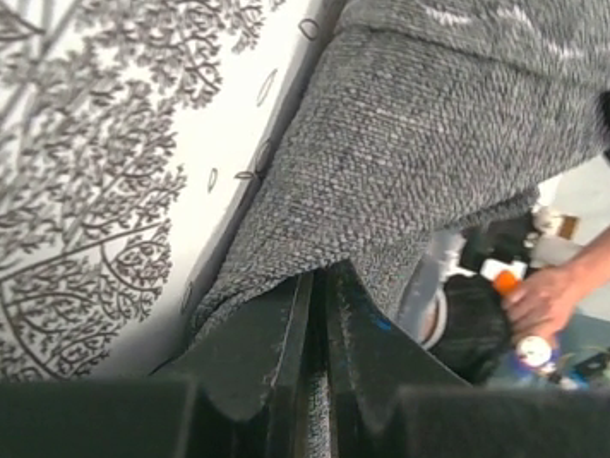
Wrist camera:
<question>Which one's further back, pixel 192,253 or pixel 93,55?
Options: pixel 93,55 | pixel 192,253</question>
<answer>pixel 192,253</answer>
<question>So how far away from us is pixel 170,184 in this picture?
Options: 417 mm | 95 mm | 199 mm | 46 mm</question>
<answer>95 mm</answer>
<question>Let me check the distance from pixel 382,253 to pixel 263,290.</question>
<answer>27 mm</answer>
<question>Estimate the distance from the camera to pixel 271,55.
Options: 438 mm | 111 mm | 56 mm | 221 mm</question>
<answer>111 mm</answer>
<question>Camera distance of pixel 263,290?
Options: 495 mm | 238 mm | 55 mm | 114 mm</question>
<answer>114 mm</answer>
<question>Depth to pixel 233,367, please.
Options: 84 mm | 45 mm | 158 mm | 296 mm</question>
<answer>84 mm</answer>
